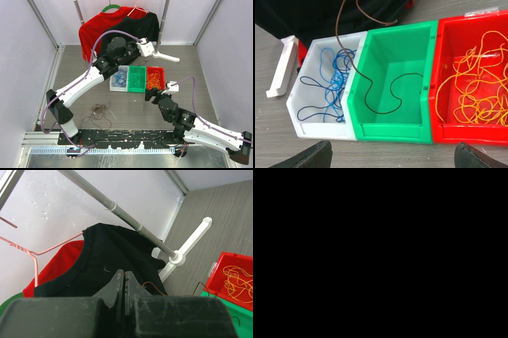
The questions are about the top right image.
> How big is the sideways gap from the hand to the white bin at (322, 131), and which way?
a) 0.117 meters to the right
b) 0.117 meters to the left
b
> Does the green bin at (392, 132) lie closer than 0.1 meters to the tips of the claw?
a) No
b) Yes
a
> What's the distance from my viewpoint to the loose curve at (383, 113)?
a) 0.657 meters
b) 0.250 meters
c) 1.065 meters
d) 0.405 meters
d
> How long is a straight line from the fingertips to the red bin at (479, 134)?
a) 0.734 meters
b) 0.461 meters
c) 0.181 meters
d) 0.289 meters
c
